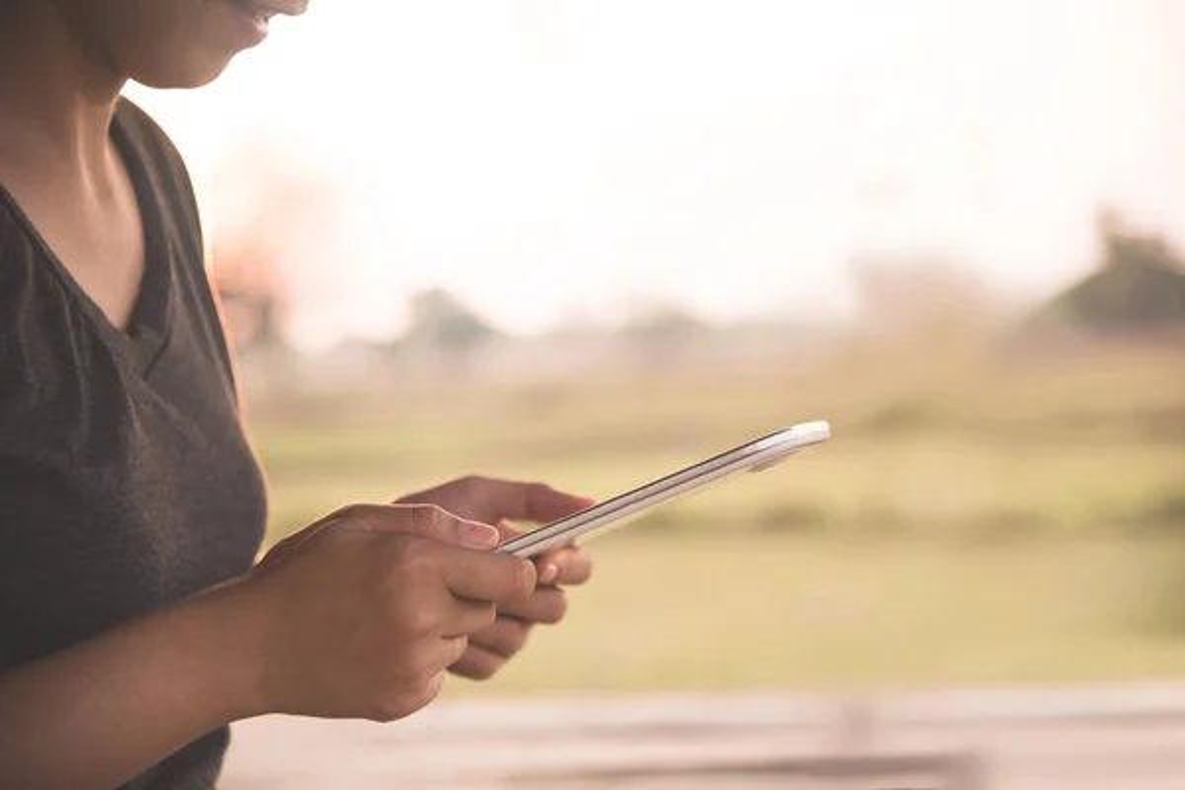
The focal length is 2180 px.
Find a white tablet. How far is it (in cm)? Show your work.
Location: (672, 486)
Endpoints: (498, 550), (830, 427)
Size in pixels = √((830 - 498)² + (550 - 427)²) = 354 px
Real size ≈ 14.5 cm
Distance from the camera = focal length · real size / size in pixels = 2180 · 14.5 / 354 = 89.3 cm
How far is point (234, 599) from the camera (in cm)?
84.8
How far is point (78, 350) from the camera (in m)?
0.907
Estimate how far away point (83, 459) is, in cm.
88.4
